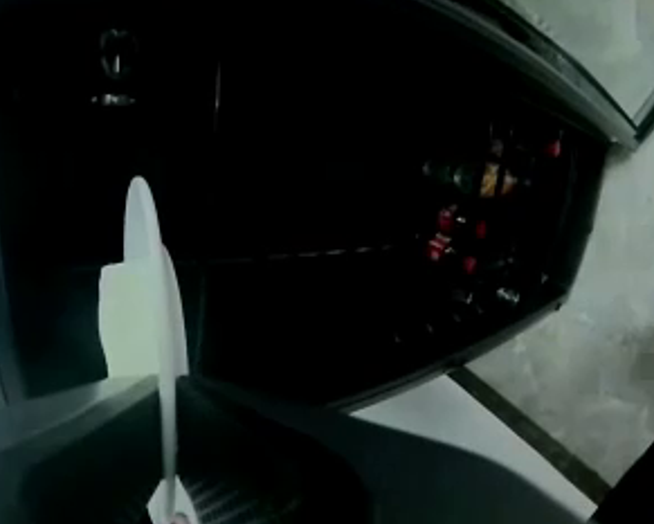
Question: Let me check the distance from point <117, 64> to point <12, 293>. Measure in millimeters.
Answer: ~158 mm

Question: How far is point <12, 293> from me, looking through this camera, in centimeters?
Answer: ~13.6 cm

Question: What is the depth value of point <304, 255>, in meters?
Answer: ~0.633 m

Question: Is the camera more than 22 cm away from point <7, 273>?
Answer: no

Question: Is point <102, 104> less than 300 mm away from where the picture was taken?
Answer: yes

